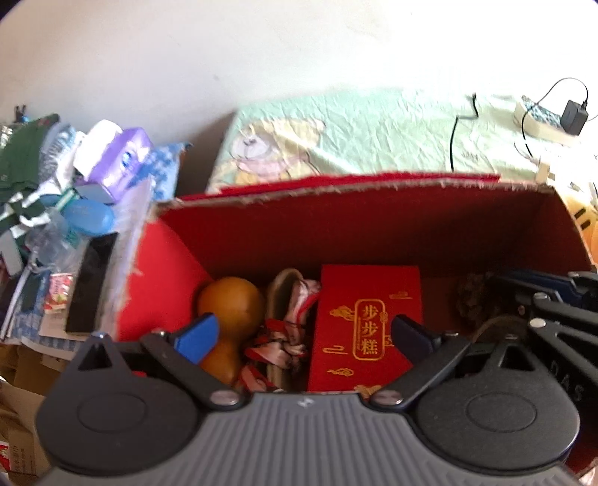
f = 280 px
Query: Check whether the distance from the camera to the red cardboard box @ (239, 246) is below 20 inches. True or false?
Result: true
Query: Which sits further from the lens, the orange gourd @ (230, 304) or the spot at (394, 111)? Answer in a sentence.
Result: In terms of distance to the camera, between the spot at (394, 111) and the orange gourd @ (230, 304) the larger belongs to the spot at (394, 111).
Query: How far do you reckon the orange gourd @ (230, 304) is from the spot at (82, 297) in inches? Answer in a sentence.
Result: The Euclidean distance from the orange gourd @ (230, 304) to the spot at (82, 297) measures 11.0 inches.
Query: Can you tell me whether the spot at (82, 297) or the blue case @ (88, 218) is closer to the camera? Answer in a sentence.
Result: For the spot at (82, 297) versus the blue case @ (88, 218), closer to the camera is the spot at (82, 297).
Query: Determine whether the purple tissue pack @ (123, 164) is located at a distance greater than 10 inches from the camera. True or false?
Result: true
Query: How distant is the blue case @ (88, 218) from the red cardboard box @ (239, 246) in inches? Answer in a sentence.
Result: The distance of the red cardboard box @ (239, 246) from the blue case @ (88, 218) is about 13.8 inches.
Query: Looking at this photo, is the spot at (415, 234) or the spot at (110, 348) farther from where the picture was taken? Answer in a sentence.
Result: Between the spot at (110, 348) and the spot at (415, 234), the one that lies farther from the camera is the spot at (415, 234).
